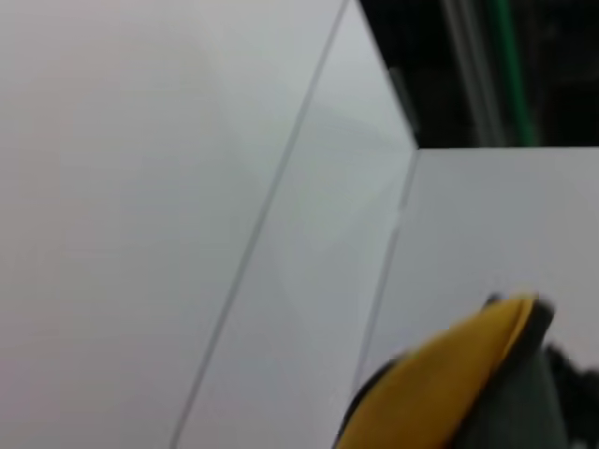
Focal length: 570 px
**Question:** Estimate the camera's range to the point at <293, 433>. Give it in mm. Return JSON.
**Answer:** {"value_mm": 821}

**Question:** In this picture, how far from the camera is the point at <139, 204> (mm)? Return JSON.
**Answer:** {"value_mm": 566}

**Question:** Which lies at the greater depth: the point at <167, 79> or the point at <453, 94>? Return JSON.
**Answer:** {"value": "point at <453, 94>"}

**Question:** Check whether the distance from the camera to the point at <566, 100> is below 6000 millimeters. Return JSON.
**Answer:** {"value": true}

**Question:** What is the depth value of the point at <158, 119> (mm)? Return JSON.
**Answer:** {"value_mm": 585}

**Question:** Say the depth of the point at <466, 89>. Give it in mm. Return JSON.
**Answer:** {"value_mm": 2847}

**Question:** The point at <566, 100> is how far from the point at <167, 79> (mm)? Return JSON.
**Answer:** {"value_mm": 3087}

